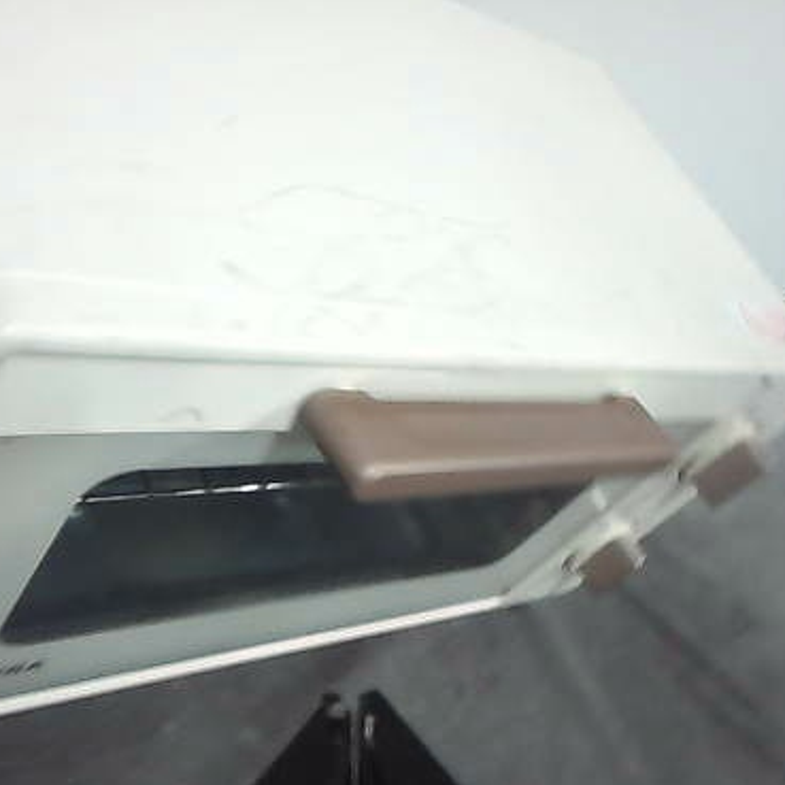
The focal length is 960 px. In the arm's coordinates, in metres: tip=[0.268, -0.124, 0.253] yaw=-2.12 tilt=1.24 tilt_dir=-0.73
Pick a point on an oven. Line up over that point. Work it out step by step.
Oven: pixel (301, 215)
Going straight down, the gripper lands: below the picture
Gap right in the picture ≈ -0.011 m
Gap up in the picture ≈ 0.152 m
Picture right, in the arm's axes = (cos(yaw), sin(yaw)) = (cos(-2.12), sin(-2.12)) = (-0.522, -0.853)
Picture up, in the arm's axes = (-sin(yaw), cos(yaw)) = (0.853, -0.522)
Move = gap right × picture right + gap up × picture up = -0.011 × (-0.522, -0.853) + 0.152 × (0.853, -0.522) = (0.135, -0.070) m
Goal = tip + move = (0.268, -0.124) + (0.135, -0.070) = (0.403, -0.194) m
Length of the move = √(0.135² + (-0.070)²) = 0.152 m
Lined up already (within 0.02 m)? 0.152 ≥ 0.02, so no
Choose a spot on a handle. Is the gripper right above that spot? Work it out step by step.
Handle: pixel (490, 439)
Going straight down, the gripper lands: below the picture
Gap right in the picture ≈ 0.054 m
Gap up in the picture ≈ 0.124 m
Picture right, in the arm's axes = (cos(yaw), sin(yaw)) = (cos(-2.12), sin(-2.12)) = (-0.522, -0.853)
Picture up, in the arm's axes = (-sin(yaw), cos(yaw)) = (0.853, -0.522)
Move = gap right × picture right + gap up × picture up = 0.054 × (-0.522, -0.853) + 0.124 × (0.853, -0.522) = (0.078, -0.111) m
Goal = tip + move = (0.268, -0.124) + (0.078, -0.111) = (0.346, -0.235) m
Length of the move = √(0.078² + (-0.111)²) = 0.136 m
Lined up (within 0.02 m)? 0.136 ≥ 0.02, so no
